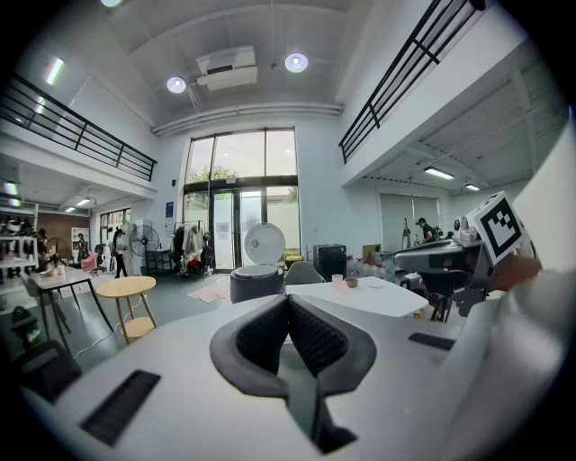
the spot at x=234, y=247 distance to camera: 380.4 cm.
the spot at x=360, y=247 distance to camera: 364.4 cm.
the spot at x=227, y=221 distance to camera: 383.3 cm.
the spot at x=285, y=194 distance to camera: 394.1 cm.
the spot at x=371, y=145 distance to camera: 212.5 cm.
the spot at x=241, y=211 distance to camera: 387.8 cm.
